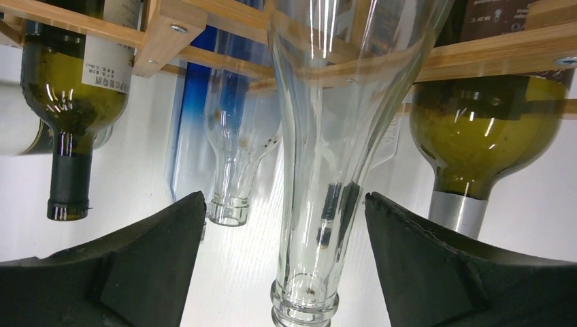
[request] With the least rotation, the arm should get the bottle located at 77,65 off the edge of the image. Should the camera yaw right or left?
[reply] Right.
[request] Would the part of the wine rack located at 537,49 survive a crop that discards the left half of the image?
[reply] Yes.
